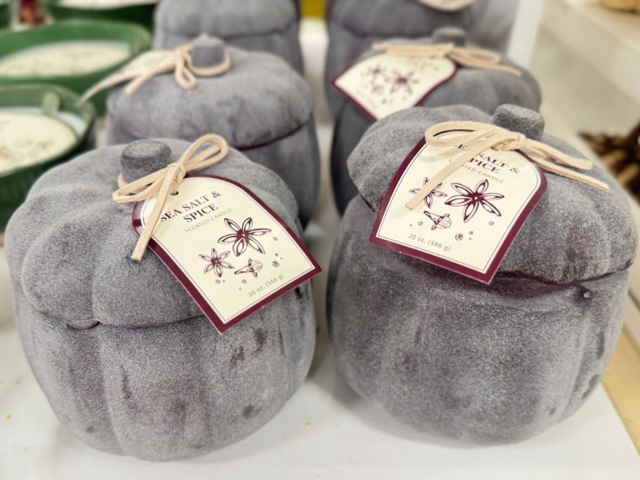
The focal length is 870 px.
| the cream colored tag at (x=226, y=248) breadth (inches) | 2.0 |
| the gray velvet pumpkin jar candle at (x=146, y=316) breadth (inches) | 5.6 |
| the pumpkin-shaped candle lid at (x=107, y=238) real-world length (inches) | 4.8 |
